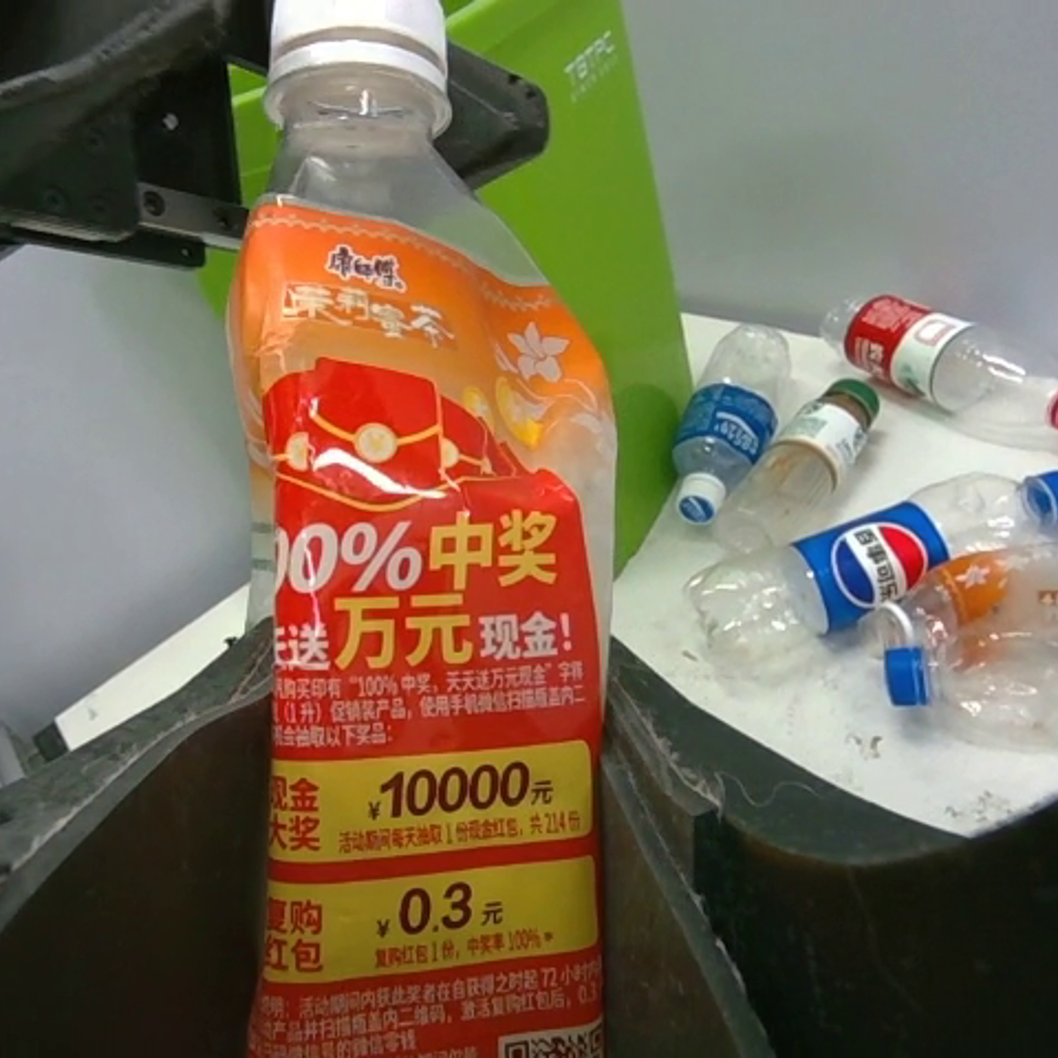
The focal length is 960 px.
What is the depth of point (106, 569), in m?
0.817
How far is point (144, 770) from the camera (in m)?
0.086
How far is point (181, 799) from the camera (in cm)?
8.5
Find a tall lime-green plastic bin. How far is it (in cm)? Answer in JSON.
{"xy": [574, 192], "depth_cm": 57.7}
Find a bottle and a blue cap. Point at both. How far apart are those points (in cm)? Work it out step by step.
Bottle: pixel (1001, 391), depth ≈ 64.4 cm
Blue cap: pixel (1054, 494), depth ≈ 54.8 cm
Offset across the image ≈ 7.7 cm
Depth offset = 64.4 - 54.8 = 9.6 cm
Total distance = √(offset across the image² + depth offset²) = √(7.7² + 9.6²) = 12.3 cm
